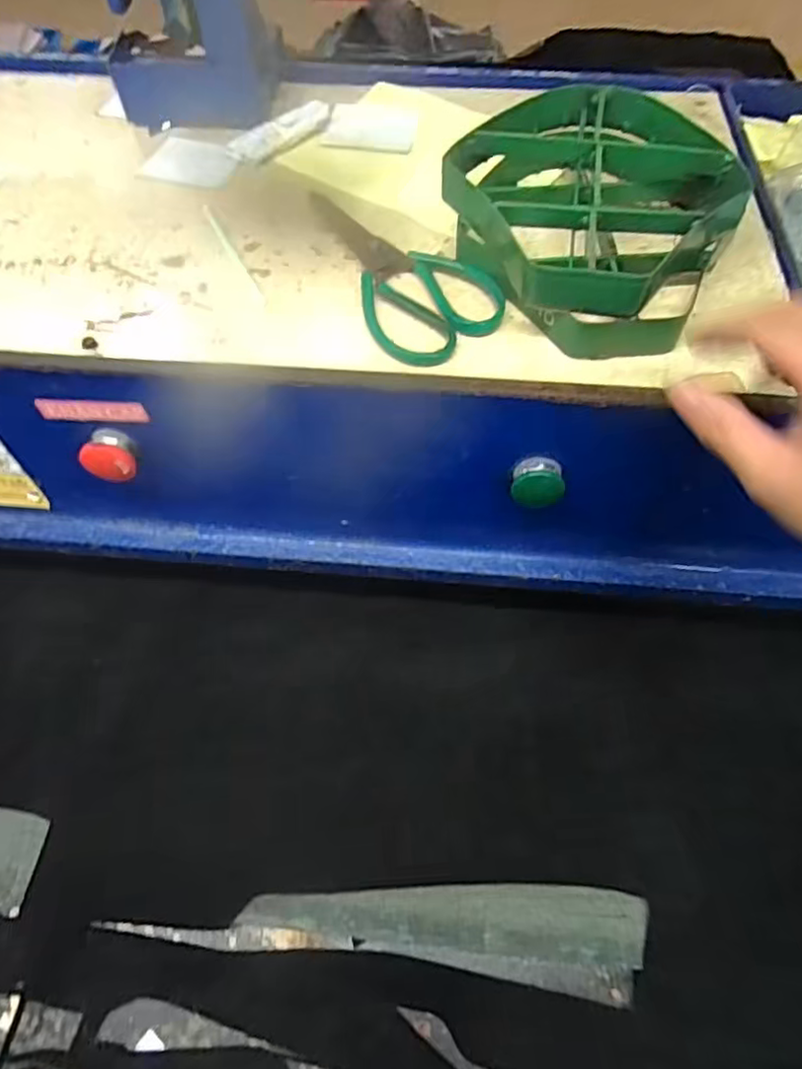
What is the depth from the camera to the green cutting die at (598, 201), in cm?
47.3
